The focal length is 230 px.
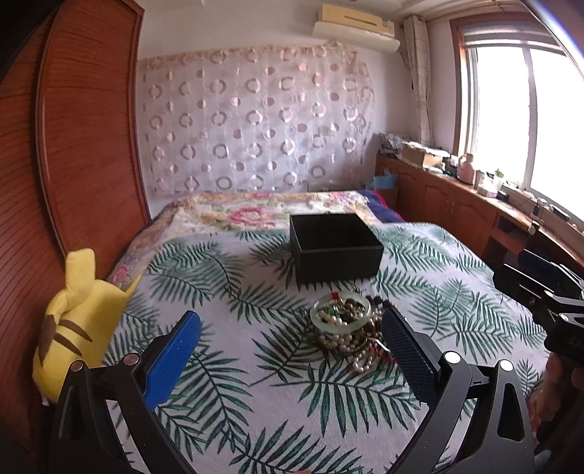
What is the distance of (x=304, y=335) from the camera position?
25.1 centimetres

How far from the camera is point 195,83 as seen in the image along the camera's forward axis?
151.6 cm

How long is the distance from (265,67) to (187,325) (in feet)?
7.399

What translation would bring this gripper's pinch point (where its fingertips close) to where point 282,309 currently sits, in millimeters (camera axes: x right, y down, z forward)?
(-12, 46, 157)

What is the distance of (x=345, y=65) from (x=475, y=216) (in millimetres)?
1806

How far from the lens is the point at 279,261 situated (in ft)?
1.249

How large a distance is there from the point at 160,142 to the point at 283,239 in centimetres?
206.2

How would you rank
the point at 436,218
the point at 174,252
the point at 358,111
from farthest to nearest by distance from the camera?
the point at 358,111 > the point at 436,218 > the point at 174,252

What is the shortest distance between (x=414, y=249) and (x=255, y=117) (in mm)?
1945

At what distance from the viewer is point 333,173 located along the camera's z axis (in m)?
2.199

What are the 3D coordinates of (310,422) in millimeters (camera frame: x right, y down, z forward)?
(17, 160, 160)

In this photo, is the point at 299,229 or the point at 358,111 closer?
the point at 299,229

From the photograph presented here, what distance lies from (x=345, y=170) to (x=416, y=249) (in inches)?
77.61

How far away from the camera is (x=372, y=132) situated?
202.5cm

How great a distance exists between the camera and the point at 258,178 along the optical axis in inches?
83.91

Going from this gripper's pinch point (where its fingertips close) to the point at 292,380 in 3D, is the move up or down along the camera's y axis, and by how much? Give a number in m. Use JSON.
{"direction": "down", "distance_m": 0.100}

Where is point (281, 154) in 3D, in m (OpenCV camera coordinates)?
(-0.098, -0.912, 2.044)

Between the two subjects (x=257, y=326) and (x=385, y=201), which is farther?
(x=385, y=201)

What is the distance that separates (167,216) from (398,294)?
1252mm

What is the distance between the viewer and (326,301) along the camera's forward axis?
0.896ft

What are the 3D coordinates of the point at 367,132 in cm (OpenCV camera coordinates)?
(78.4, -119.6, 201.7)

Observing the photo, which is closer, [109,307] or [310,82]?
[109,307]

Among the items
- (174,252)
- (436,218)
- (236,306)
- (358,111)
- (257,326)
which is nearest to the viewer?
(257,326)

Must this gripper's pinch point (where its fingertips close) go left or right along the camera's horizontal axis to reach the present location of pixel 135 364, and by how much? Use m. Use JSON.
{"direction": "left", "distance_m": 0.057}

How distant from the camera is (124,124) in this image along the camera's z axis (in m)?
0.815

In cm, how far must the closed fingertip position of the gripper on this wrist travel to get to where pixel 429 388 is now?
9.0

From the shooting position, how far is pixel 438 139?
167.2 centimetres
